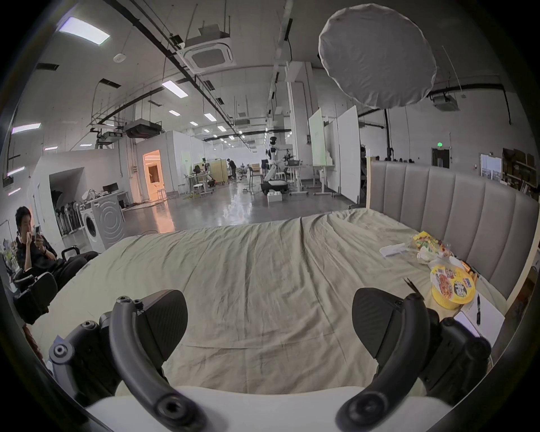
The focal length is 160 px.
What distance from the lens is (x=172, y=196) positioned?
6077 millimetres

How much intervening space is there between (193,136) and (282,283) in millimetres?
8348

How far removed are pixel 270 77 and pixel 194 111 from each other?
379.8 centimetres

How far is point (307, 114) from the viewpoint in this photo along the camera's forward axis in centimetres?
512.0

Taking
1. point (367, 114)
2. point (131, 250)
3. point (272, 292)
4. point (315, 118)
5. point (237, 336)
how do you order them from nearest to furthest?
point (237, 336), point (272, 292), point (131, 250), point (315, 118), point (367, 114)

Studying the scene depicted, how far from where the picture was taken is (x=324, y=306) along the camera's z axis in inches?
14.25

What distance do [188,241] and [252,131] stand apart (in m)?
7.42

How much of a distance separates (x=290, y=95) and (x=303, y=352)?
682.1cm

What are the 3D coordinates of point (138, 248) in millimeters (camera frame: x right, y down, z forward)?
(-809, 197, 751)

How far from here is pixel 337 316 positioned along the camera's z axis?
32.5 centimetres

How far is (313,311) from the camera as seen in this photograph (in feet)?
1.16

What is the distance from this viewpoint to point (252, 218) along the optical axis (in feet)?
8.99

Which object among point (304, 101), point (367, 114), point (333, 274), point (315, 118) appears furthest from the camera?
point (367, 114)

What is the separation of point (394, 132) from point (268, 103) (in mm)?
6222

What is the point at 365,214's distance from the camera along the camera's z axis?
927 mm

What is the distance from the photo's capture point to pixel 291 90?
4788mm

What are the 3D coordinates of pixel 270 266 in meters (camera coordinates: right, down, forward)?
(0.000, 0.183, 0.562)

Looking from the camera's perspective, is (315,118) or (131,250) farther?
(315,118)

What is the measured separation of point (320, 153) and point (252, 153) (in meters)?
4.19

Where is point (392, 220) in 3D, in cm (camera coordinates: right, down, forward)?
(72.3, 2.6, 76.6)

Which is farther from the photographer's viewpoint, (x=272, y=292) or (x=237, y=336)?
(x=272, y=292)

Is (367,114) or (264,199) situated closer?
(264,199)

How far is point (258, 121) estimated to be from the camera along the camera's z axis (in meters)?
6.97
